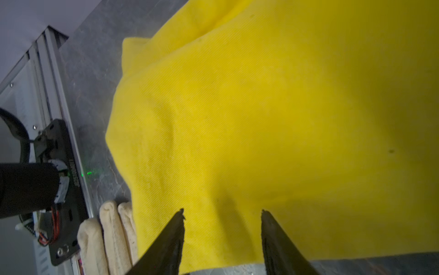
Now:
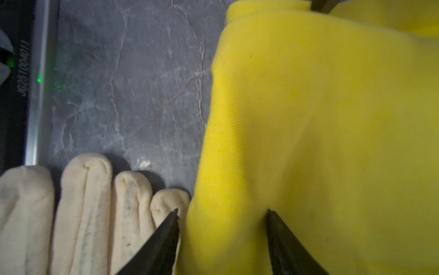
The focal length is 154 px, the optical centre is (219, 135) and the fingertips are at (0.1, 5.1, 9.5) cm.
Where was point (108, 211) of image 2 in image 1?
[120, 228]
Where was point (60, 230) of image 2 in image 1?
[106, 245]
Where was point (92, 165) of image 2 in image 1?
[107, 207]
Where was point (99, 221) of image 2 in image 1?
[116, 235]
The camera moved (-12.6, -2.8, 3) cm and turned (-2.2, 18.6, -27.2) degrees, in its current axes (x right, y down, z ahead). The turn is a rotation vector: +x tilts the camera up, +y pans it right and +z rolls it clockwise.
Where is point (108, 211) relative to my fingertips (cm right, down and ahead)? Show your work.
In image 1: (120, 228)
Lens distortion: small
Corrected for the turn = (120, 228) rotated by (2.2, -18.6, 27.2) degrees = (-18, 165)
Parallax in x = -18 − 108 = -126 px
Pixels from centre = -18 − 219 = -237 px
Depth = (focal length × move right − pixels from centre × move ahead) / parallax = (154 × (-12.6) − (-237) × 3) / (-126) = (-1940.4 − (-711)) / (-126) = -1229.4 / (-126) = 9.8 cm
Right of the camera ≈ -7.0 cm
Down from the camera ≈ 4.5 cm
Offset = (right, down, depth) − fingertips = (-7.0, 4.5, 9.8) − (0.1, 5.1, 9.5) = (-7.1, -0.6, 0.3) cm
Between the fingers? no
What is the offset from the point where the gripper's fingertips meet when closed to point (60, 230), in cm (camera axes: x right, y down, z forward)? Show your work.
In image 1: (106, 245)
Lens distortion: small
Corrected for the turn = (106, 245) rotated by (2.2, -18.6, 27.2) degrees = (-58, 180)
Parallax in x = -58 − 60 = -118 px
Pixels from centre = -58 − 219 = -277 px
Depth = (focal length × move right − pixels from centre × move ahead) / parallax = (154 × (-12.6) − (-277) × 3) / (-118) = (-1940.4 − (-831)) / (-118) = -1109.4 / (-118) = 9.4 cm
Right of the camera ≈ -9.8 cm
Down from the camera ≈ 5.4 cm
Offset = (right, down, depth) − fingertips = (-9.8, 5.4, 9.4) − (0.1, 5.1, 9.5) = (-9.9, 0.3, -0.1) cm
Between the fingers? no
